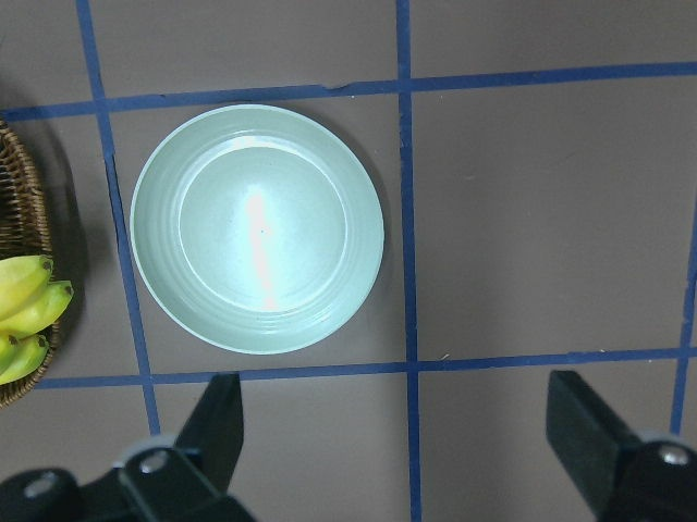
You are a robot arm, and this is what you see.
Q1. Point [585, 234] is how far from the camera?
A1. I'd estimate 42.1 cm.

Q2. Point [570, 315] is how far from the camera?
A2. I'd estimate 44.0 cm.

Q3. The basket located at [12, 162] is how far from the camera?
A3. I'd estimate 39.8 cm.

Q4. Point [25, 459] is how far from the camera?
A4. I'd estimate 48.1 cm.

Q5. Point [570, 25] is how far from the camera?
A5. I'd estimate 38.2 cm.

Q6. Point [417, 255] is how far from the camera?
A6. I'd estimate 42.7 cm.

